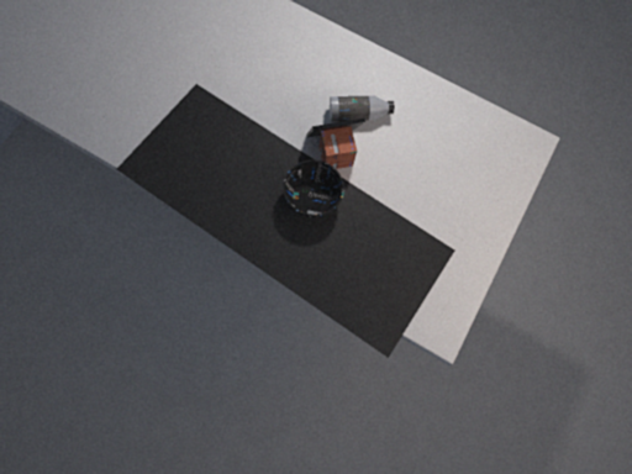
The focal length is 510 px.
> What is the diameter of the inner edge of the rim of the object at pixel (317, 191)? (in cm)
11.8 centimeters
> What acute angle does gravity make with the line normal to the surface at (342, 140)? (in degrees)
0 degrees
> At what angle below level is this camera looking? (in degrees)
71 degrees
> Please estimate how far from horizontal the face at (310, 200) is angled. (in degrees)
0 degrees
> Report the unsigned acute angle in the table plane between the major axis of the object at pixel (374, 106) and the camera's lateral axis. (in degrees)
4 degrees
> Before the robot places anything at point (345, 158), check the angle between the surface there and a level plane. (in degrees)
89 degrees
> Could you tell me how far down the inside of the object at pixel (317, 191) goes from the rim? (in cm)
4.7 centimeters
